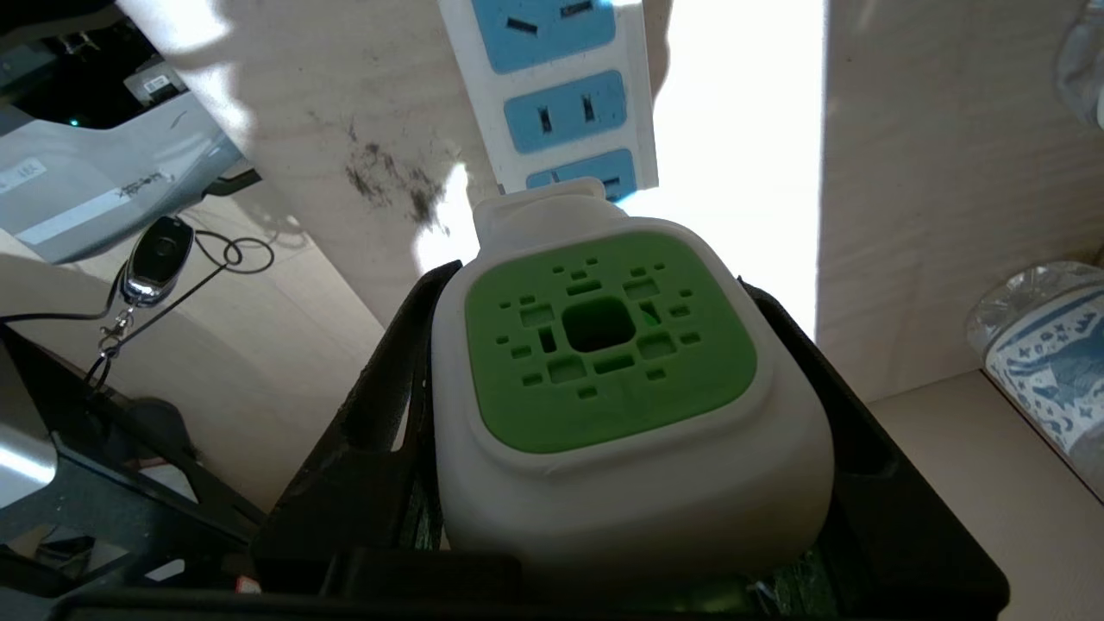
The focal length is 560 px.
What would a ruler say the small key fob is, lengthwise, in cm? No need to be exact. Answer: Approximately 6 centimeters
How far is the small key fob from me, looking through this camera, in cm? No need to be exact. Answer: Approximately 35 centimeters
